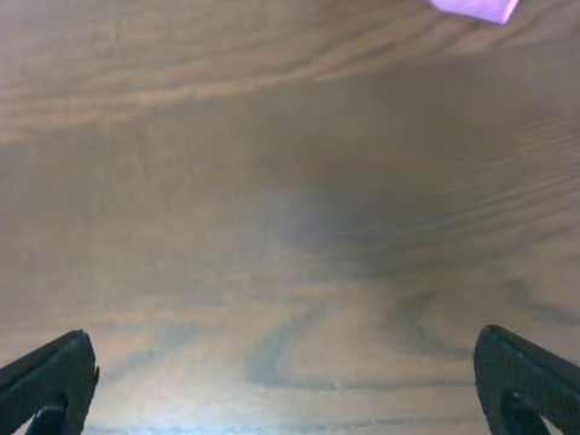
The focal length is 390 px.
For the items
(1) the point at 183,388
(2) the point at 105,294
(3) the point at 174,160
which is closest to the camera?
(1) the point at 183,388

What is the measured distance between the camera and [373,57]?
1.050ft

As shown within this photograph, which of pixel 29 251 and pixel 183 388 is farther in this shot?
pixel 29 251

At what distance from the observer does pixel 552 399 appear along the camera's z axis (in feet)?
0.23

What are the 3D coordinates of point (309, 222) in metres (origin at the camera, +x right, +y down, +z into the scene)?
(0.014, 0.004, 0.282)

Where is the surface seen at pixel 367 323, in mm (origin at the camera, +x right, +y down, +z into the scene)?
(51, 69, 258)

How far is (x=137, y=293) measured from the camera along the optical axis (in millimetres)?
277

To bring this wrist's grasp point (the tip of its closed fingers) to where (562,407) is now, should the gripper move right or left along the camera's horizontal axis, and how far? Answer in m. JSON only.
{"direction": "right", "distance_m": 0.050}

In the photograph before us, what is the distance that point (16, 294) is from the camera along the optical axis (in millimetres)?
284

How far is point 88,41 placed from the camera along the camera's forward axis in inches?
13.93

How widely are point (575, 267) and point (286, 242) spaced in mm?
189

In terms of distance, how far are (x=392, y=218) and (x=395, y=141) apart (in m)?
0.06

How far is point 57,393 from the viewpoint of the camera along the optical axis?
0.261 ft

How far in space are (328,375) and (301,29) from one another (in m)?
0.28

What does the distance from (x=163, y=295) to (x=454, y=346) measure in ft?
0.65

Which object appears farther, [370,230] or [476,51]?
[476,51]

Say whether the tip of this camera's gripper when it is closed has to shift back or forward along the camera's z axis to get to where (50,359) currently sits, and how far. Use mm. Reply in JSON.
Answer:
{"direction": "back", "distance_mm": 18}

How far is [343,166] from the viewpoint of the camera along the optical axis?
0.29 metres

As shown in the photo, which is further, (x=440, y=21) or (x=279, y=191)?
(x=440, y=21)

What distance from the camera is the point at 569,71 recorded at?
0.30 meters

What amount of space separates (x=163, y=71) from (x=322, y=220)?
19.2 centimetres

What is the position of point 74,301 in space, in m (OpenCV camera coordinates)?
(-0.157, 0.061, 0.279)

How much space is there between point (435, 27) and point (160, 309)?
310 millimetres

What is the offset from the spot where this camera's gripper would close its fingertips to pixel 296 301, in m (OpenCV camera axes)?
(0.008, 0.022, 0.172)

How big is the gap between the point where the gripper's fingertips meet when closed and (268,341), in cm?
17.2

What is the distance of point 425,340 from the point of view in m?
0.25

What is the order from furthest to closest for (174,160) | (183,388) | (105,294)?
(174,160) > (105,294) > (183,388)
